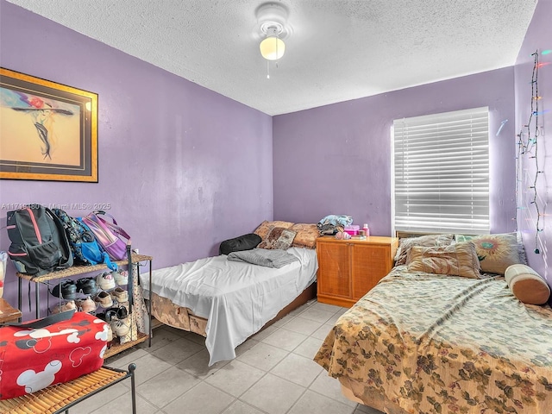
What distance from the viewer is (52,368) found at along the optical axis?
1031 millimetres

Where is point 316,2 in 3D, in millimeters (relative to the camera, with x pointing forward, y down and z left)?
(1965, -1407, -281)

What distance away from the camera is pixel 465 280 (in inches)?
93.4

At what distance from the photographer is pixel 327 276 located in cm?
356

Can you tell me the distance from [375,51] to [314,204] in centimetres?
219

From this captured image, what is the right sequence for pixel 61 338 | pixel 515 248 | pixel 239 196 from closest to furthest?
pixel 61 338, pixel 515 248, pixel 239 196

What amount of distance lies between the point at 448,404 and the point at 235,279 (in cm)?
173

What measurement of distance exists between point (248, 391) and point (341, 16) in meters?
2.75

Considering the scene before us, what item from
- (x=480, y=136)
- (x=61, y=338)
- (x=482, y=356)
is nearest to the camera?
(x=61, y=338)

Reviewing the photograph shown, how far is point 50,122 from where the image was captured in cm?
217

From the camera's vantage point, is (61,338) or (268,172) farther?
(268,172)

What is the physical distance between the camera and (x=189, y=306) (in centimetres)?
230

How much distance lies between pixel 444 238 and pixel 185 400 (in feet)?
9.17

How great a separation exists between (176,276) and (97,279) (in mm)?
629

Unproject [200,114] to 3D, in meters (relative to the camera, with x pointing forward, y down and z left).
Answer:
(3.41, -1.11, 0.90)

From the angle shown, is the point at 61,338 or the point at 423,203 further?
the point at 423,203

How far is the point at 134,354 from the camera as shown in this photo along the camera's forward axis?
93.2 inches

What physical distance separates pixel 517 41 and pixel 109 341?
4210mm

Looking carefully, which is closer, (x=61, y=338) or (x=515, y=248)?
(x=61, y=338)

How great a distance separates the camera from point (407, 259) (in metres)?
2.91

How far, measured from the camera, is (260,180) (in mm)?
4406

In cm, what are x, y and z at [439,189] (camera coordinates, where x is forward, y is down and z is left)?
(338, -21, -193)

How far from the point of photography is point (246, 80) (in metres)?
3.27
